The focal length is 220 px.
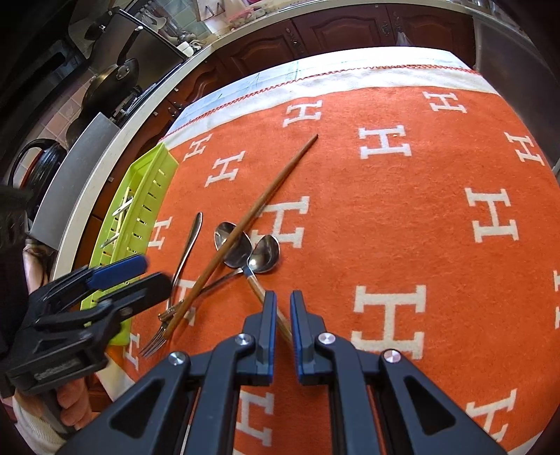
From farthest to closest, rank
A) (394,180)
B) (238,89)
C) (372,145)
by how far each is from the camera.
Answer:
(238,89) → (372,145) → (394,180)

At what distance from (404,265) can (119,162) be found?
0.57 meters

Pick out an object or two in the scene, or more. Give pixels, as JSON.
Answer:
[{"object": "wooden spoon handle", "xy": [260, 290]}, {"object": "black pan", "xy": [115, 80]}, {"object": "kettle", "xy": [38, 161]}]

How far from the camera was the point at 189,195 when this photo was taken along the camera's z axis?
0.24 m

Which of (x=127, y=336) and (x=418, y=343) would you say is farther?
(x=127, y=336)

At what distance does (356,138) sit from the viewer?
0.17 m

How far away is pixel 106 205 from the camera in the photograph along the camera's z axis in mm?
363

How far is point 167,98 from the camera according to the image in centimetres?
47.5

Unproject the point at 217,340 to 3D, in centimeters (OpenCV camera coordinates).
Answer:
(-4.9, 7.8, 15.0)

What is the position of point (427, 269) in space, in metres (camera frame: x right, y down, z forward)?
(0.092, 0.017, 0.110)

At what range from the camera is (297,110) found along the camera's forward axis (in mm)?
227

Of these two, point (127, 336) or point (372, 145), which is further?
point (127, 336)

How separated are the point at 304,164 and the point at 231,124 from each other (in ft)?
0.56

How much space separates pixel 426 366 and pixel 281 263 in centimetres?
12.2

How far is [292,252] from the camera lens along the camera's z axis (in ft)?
0.51

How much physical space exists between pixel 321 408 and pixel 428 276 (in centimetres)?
10.6

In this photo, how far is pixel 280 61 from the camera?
0.65 meters

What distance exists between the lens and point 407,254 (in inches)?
4.70
